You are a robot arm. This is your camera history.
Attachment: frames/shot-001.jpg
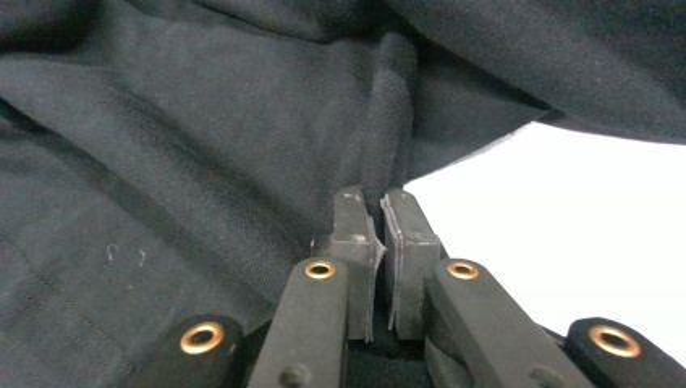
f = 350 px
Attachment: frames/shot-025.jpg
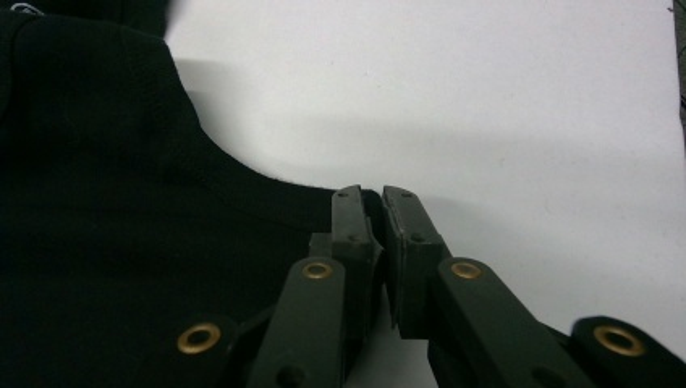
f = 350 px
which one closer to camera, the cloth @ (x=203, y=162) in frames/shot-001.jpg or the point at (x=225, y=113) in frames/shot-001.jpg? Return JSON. {"result": "cloth @ (x=203, y=162) in frames/shot-001.jpg"}
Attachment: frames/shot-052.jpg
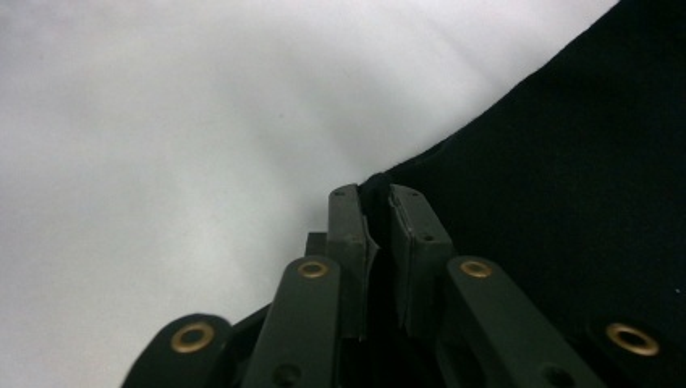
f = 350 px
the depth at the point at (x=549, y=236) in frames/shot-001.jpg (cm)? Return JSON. {"result_cm": 11.7}
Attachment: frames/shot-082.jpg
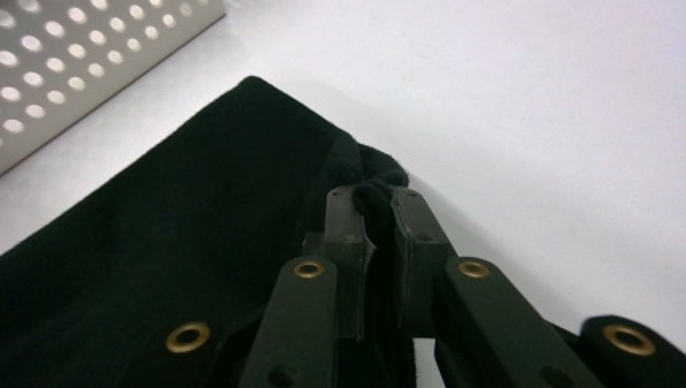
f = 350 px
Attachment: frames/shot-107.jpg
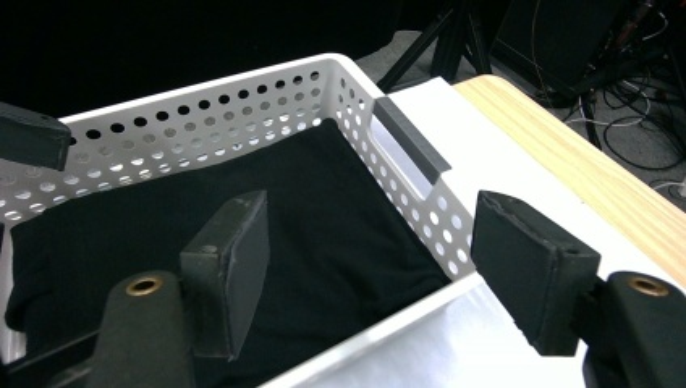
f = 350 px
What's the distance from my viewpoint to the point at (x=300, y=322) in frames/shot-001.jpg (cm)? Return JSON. {"result_cm": 5.7}
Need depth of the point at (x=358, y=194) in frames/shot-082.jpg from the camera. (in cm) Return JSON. {"result_cm": 10.3}
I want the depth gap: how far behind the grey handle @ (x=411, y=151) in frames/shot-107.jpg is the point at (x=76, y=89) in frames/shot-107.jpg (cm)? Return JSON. {"result_cm": 61.6}
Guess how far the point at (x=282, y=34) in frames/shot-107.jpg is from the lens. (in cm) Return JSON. {"result_cm": 107.8}
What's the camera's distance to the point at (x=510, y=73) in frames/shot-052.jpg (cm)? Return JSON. {"result_cm": 14.4}
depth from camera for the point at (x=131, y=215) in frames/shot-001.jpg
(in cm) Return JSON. {"result_cm": 15.7}
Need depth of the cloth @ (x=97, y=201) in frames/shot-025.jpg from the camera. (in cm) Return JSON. {"result_cm": 15.0}
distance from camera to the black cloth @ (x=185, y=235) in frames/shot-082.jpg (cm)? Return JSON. {"result_cm": 17.1}
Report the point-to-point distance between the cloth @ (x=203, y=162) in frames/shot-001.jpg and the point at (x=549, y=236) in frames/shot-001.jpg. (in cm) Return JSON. {"result_cm": 12.8}
